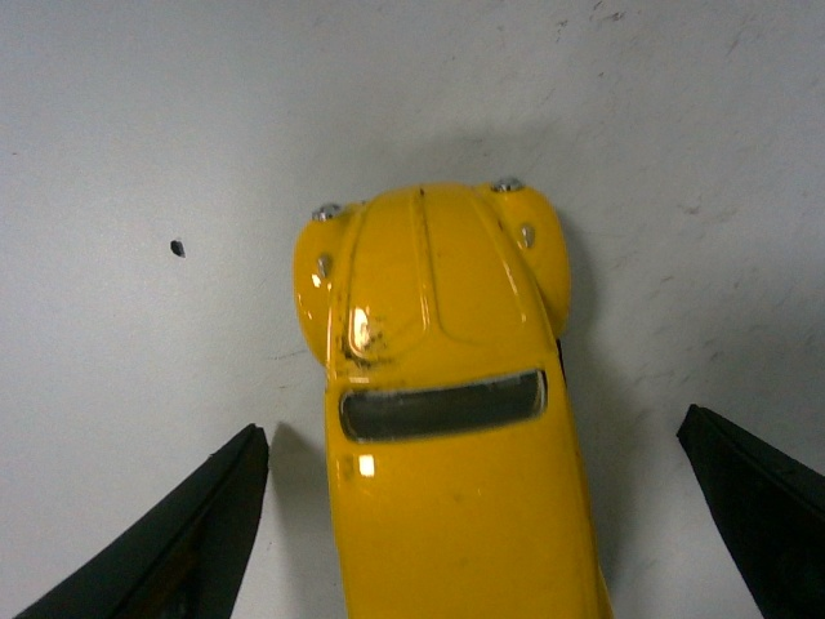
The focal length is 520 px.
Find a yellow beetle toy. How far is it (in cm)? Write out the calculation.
Location: (433, 286)
Edge pixels: (325, 425), (565, 395)
Apparent size = √((565 - 325)² + (425 - 395)²) = 242 px
True size ≈ 3.6 cm
Depth = focal length × true size / apparent size = 520 × 3.6 / 242 = 7.7 cm
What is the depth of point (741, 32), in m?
0.101
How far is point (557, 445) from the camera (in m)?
0.074
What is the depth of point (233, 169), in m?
0.103
